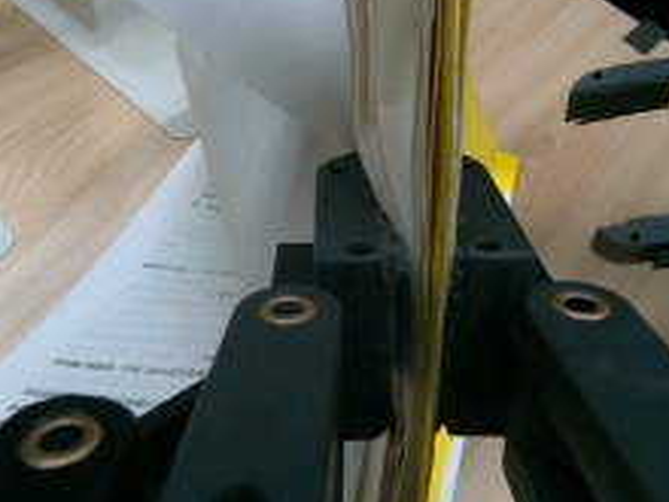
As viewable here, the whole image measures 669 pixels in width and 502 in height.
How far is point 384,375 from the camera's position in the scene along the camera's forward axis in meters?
0.087

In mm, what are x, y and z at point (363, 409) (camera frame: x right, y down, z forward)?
(4, 21, 87)

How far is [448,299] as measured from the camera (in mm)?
86

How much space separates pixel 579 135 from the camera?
0.400 meters

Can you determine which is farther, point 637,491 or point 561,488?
point 561,488

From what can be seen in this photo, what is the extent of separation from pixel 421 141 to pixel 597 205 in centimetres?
31.3

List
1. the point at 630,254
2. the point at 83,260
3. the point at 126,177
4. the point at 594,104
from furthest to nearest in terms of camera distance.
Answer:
the point at 126,177
the point at 83,260
the point at 594,104
the point at 630,254

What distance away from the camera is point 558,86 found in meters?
0.424

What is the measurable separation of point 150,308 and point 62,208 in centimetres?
6.0

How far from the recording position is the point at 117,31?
0.344 metres

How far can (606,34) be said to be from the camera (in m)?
0.479

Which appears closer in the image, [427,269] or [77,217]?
[427,269]

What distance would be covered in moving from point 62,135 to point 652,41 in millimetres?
423

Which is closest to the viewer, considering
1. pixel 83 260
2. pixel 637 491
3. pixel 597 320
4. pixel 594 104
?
pixel 637 491

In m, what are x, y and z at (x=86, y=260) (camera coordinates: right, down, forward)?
(-0.101, 0.004, 0.270)

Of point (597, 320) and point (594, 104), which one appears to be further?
point (594, 104)

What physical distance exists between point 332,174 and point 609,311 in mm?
52

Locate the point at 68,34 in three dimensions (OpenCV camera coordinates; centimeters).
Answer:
(-13.6, -11.1, 33.4)

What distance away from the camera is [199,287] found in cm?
27.6

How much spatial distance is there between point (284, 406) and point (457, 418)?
0.036 meters

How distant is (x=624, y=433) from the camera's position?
0.185 feet

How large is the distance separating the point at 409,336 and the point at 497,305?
13mm

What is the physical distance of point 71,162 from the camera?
29.4cm
